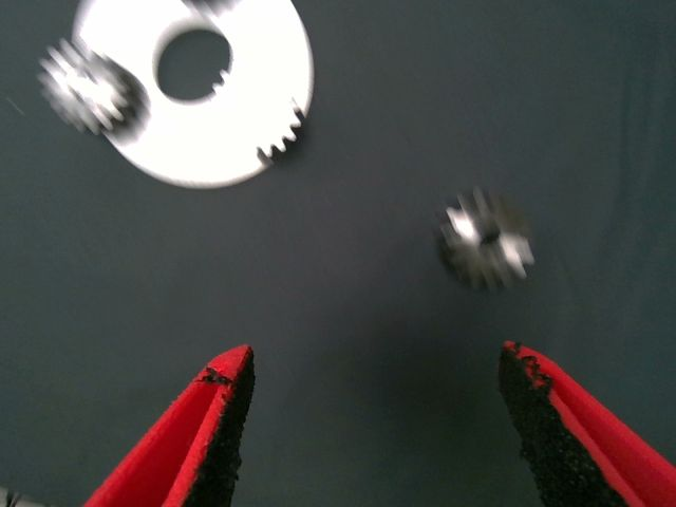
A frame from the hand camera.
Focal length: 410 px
Relative to the camera, pixel x=429, y=281 sits at a depth of 26 cm.
Relative to the camera, pixel x=68, y=239 sits at a depth of 25 cm.
Relative to the camera, pixel x=209, y=326 sits at a depth of 26 cm.
Relative to the camera, pixel x=580, y=468 sits at a depth of 6 cm.
Relative to the camera, pixel x=182, y=430 sits at a depth of 7 cm.
Relative to the camera, pixel x=289, y=33 sits at a depth of 24 cm.
The image puts pixel x=270, y=69 at a depth of 24 cm.
